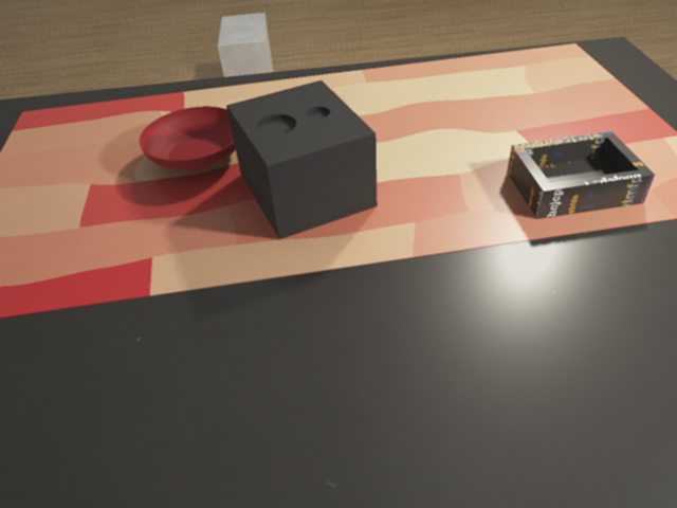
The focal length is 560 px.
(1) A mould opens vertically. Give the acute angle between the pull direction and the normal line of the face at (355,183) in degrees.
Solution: 90
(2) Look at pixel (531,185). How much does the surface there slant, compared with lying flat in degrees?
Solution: 89
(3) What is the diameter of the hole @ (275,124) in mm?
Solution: 32
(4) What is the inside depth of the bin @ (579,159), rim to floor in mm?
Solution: 19
